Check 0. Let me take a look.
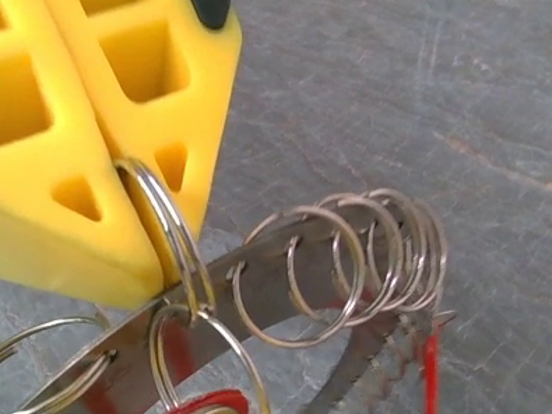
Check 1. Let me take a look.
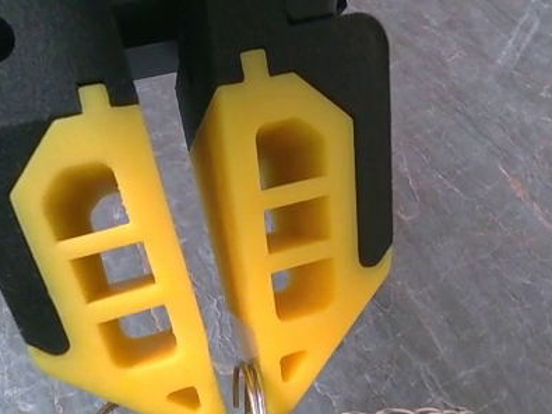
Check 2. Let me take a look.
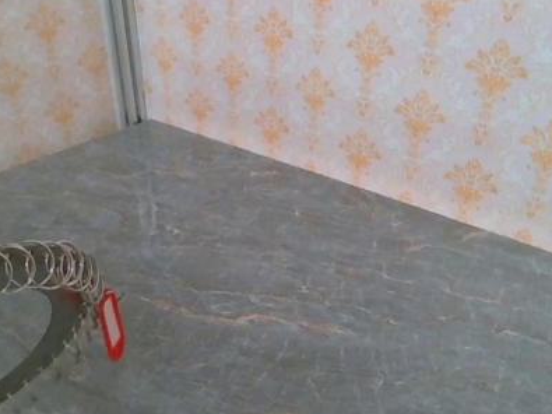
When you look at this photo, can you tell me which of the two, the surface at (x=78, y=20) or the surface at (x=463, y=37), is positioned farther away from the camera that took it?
surface at (x=78, y=20)
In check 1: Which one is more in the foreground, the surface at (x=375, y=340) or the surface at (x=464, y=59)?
surface at (x=375, y=340)
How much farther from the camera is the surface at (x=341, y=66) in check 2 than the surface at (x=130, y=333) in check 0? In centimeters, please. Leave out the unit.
58.3
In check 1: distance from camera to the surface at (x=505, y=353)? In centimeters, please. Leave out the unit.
33.0
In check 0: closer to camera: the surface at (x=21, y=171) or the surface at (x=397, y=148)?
surface at (x=21, y=171)
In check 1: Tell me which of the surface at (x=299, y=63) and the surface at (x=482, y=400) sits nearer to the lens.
surface at (x=299, y=63)
